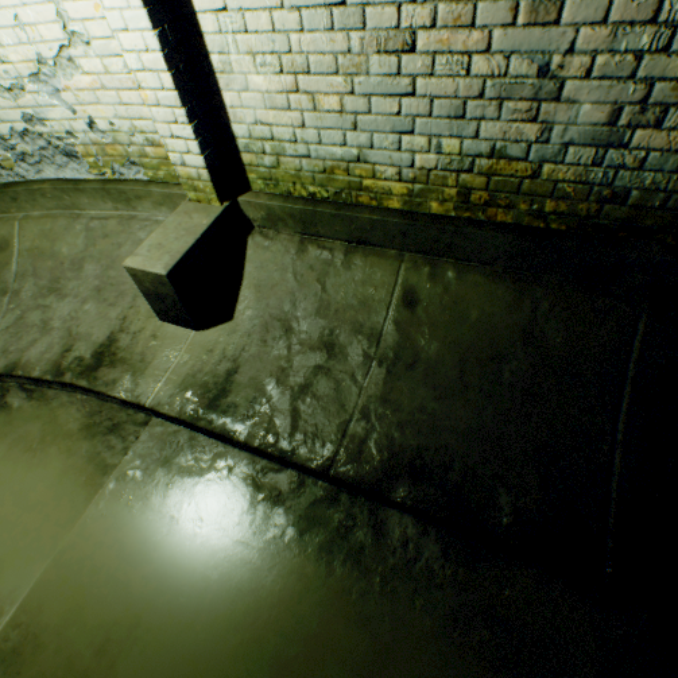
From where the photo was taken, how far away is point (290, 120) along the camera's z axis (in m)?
2.42

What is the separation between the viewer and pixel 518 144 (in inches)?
81.6

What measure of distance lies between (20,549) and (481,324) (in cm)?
283

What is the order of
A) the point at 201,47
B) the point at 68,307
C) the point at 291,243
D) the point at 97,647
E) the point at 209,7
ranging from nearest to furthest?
1. the point at 97,647
2. the point at 209,7
3. the point at 201,47
4. the point at 291,243
5. the point at 68,307

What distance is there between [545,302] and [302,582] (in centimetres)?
190

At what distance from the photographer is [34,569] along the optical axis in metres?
2.21

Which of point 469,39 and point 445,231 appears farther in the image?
point 445,231

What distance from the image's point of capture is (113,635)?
199 centimetres

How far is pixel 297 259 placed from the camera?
113 inches

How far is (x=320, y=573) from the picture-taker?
6.78 ft

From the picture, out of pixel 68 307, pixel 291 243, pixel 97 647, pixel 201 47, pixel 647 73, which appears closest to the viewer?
pixel 647 73

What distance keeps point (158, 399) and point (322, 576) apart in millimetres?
1422

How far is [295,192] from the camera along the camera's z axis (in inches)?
111

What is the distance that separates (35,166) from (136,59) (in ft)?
5.75

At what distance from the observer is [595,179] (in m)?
2.07

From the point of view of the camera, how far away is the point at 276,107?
2.39 metres

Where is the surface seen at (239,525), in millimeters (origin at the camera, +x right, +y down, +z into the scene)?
(-528, 977, 2248)

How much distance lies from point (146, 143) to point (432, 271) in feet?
7.03

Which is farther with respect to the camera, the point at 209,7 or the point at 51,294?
the point at 51,294

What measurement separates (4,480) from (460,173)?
3.20 meters

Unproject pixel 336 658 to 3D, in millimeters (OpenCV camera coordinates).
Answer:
(-15, 1372, 1856)

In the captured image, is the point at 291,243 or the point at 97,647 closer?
the point at 97,647

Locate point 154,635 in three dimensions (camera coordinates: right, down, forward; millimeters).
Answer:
(-861, 1378, 1973)
